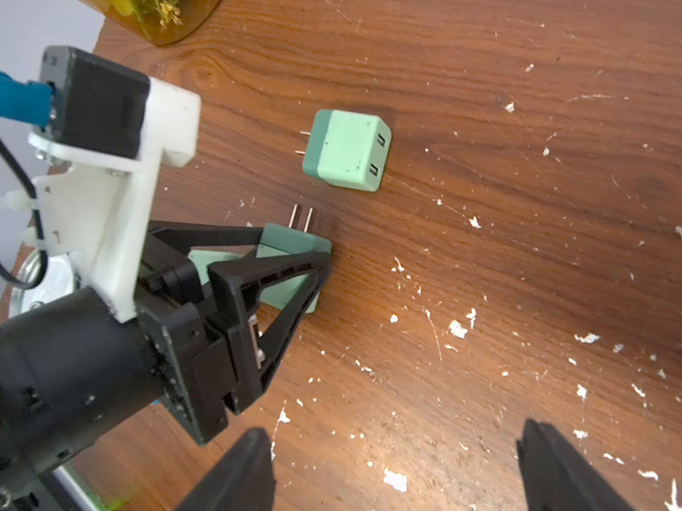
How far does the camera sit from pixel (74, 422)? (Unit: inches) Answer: Approximately 6.5 inches
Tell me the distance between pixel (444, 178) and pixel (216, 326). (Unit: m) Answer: Approximately 0.153 metres
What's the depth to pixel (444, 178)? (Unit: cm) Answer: Approximately 23.6 centimetres
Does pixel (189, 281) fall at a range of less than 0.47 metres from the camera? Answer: Yes
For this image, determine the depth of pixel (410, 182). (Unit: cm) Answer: Approximately 24.7 centimetres
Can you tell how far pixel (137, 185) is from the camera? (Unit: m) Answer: Approximately 0.161 metres
